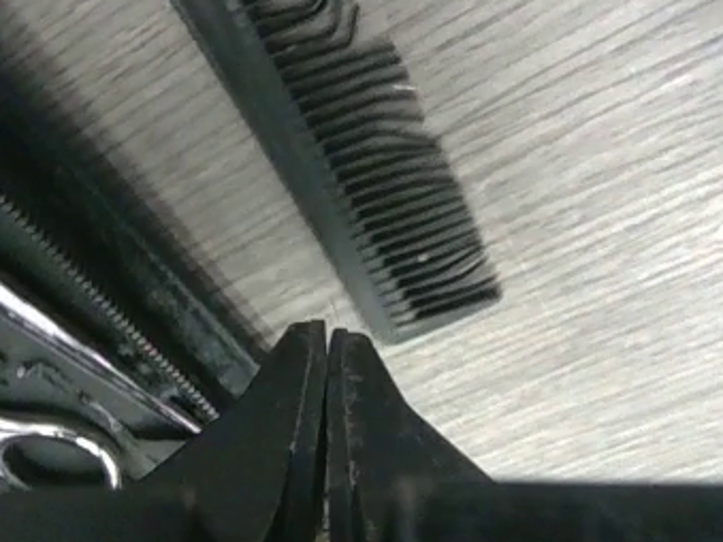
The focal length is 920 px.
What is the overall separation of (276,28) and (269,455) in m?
0.065

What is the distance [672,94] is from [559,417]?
75mm

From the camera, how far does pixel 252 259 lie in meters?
0.161

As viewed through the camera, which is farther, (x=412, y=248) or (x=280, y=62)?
(x=412, y=248)

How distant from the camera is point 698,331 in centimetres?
16.9

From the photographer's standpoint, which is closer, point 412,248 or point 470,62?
point 470,62

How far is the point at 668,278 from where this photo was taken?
0.160 metres

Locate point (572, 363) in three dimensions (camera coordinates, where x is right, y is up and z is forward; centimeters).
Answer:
(4.0, -1.7, 17.6)

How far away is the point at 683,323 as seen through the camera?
0.168 m

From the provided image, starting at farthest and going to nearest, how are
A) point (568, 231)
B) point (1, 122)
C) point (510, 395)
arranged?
point (510, 395), point (568, 231), point (1, 122)

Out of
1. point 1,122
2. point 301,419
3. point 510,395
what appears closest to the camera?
point 301,419

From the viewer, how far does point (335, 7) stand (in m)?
0.128

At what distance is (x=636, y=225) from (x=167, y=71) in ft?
0.261

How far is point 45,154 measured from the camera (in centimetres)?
13.9

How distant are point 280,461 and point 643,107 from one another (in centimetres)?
8.1

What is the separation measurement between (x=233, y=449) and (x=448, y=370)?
8.8cm

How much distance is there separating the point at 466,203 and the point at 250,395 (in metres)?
0.056

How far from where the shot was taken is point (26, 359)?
0.562 feet

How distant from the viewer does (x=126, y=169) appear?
0.149 metres

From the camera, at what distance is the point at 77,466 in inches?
7.53

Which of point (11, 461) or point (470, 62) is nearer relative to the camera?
point (470, 62)

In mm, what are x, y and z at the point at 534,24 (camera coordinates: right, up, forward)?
(24, 35, 129)

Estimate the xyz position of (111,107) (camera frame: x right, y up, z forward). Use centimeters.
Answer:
(-3.9, 2.5, 14.1)
